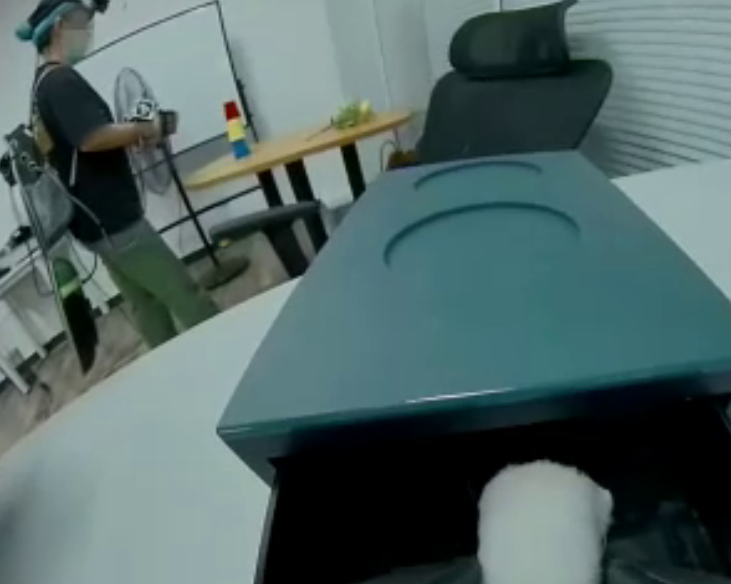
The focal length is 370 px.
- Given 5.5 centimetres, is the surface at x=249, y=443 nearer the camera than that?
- no
